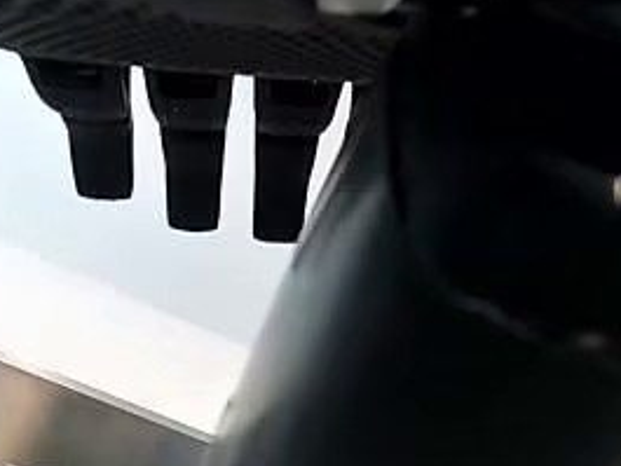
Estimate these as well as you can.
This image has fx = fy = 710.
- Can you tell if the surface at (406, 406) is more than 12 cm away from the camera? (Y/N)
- N
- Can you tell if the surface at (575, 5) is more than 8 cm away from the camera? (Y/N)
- N
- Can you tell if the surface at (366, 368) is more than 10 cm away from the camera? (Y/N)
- N
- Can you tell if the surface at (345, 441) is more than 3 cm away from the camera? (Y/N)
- Y
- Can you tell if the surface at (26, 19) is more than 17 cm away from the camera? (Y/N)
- N
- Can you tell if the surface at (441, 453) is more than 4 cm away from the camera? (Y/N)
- Y
